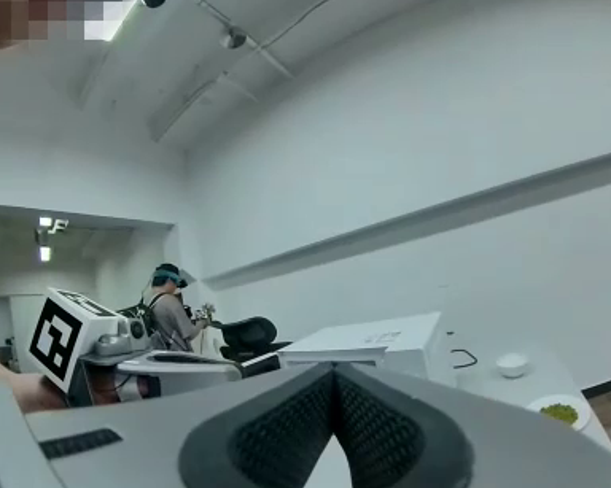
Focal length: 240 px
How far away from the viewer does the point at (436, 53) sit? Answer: 127.8 centimetres
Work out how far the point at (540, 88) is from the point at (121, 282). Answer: 579.3 centimetres
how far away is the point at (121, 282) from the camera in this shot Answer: 385.4 centimetres
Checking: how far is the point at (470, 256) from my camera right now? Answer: 127.0 centimetres
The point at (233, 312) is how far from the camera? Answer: 246.6 centimetres
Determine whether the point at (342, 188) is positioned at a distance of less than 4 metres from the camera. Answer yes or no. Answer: Yes
